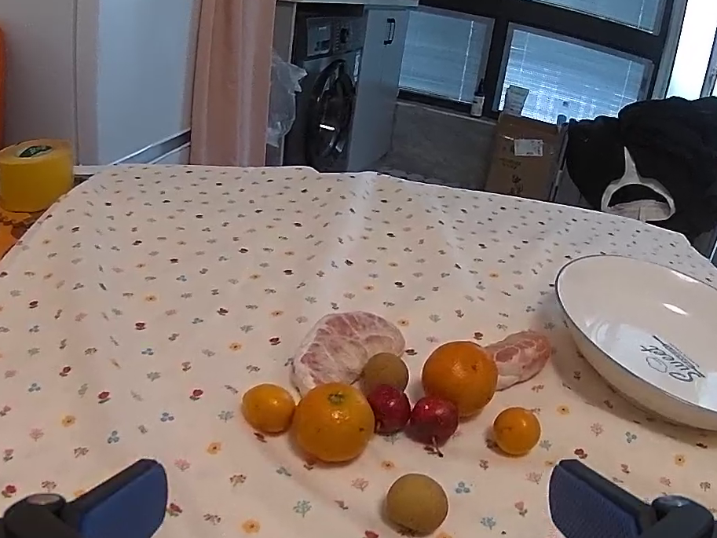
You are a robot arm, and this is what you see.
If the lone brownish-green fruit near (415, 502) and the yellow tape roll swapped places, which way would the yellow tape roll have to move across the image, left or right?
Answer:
Right.
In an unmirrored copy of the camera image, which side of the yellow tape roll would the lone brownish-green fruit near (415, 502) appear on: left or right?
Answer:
Right.
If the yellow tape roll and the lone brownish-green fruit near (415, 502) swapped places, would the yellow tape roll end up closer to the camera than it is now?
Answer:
Yes.
